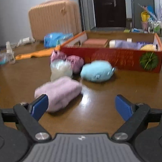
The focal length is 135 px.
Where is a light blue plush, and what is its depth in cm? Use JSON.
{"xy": [96, 70], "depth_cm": 34.4}
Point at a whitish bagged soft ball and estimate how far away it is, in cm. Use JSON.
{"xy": [61, 69], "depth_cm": 34.0}
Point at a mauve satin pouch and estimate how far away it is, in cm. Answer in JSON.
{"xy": [74, 62], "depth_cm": 39.3}
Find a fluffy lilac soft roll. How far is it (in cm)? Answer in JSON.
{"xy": [60, 92], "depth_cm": 26.6}
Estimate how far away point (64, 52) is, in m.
0.445
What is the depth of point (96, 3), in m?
4.602
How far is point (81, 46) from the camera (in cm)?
57.8
